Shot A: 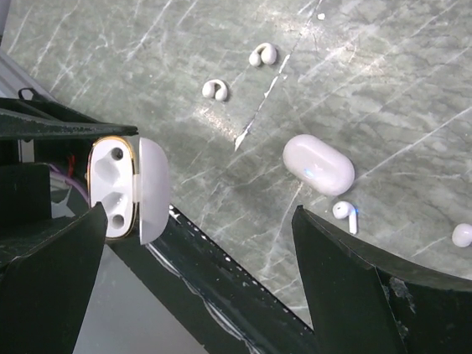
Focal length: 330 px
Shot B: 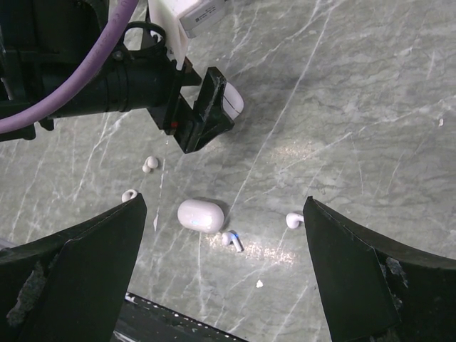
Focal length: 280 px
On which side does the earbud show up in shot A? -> right
